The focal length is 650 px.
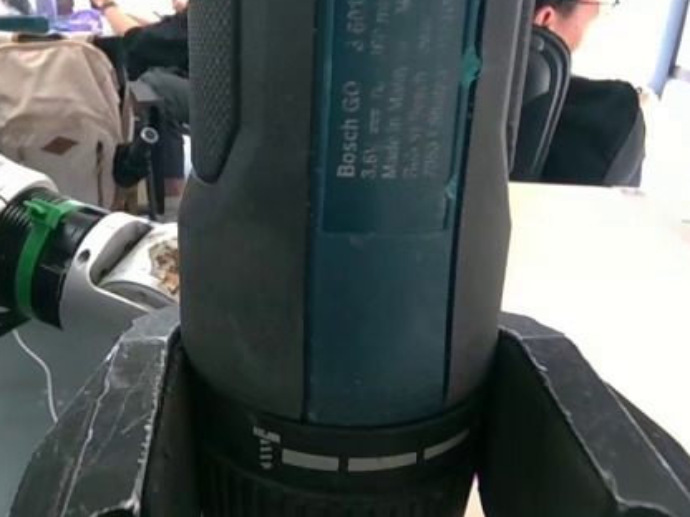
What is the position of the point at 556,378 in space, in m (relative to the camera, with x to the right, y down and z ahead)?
(0.022, 0.013, 0.071)

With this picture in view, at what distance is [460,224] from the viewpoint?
0.066 metres

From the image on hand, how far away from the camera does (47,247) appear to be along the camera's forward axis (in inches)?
9.75

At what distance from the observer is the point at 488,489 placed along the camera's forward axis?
0.086 metres

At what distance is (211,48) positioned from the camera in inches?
2.47

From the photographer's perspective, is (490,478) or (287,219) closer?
(287,219)

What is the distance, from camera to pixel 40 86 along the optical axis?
1116 millimetres

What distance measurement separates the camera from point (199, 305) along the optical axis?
0.071m

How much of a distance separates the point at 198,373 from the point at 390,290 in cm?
2.6

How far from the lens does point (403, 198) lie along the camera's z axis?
0.205 feet

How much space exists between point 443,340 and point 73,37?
1.287 m

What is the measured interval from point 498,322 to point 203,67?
0.044 m

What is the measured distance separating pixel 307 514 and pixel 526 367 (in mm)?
30

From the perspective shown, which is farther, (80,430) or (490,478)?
(490,478)

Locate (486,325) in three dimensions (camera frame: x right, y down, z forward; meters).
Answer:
(0.015, 0.007, 0.074)

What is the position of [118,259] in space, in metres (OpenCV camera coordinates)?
(-0.089, 0.000, 0.250)

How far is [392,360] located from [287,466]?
1.7cm

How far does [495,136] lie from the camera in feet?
0.215

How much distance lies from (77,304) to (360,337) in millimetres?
208

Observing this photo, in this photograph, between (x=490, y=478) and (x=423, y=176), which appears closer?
(x=423, y=176)

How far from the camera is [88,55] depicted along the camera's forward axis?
117.0 centimetres
